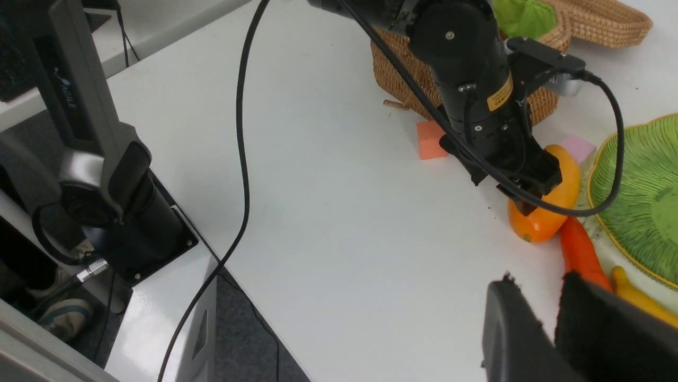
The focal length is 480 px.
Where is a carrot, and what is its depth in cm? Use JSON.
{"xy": [580, 258], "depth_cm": 47.4}
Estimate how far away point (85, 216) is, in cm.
50.5
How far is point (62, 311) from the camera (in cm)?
142.5
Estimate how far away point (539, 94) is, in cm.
58.6
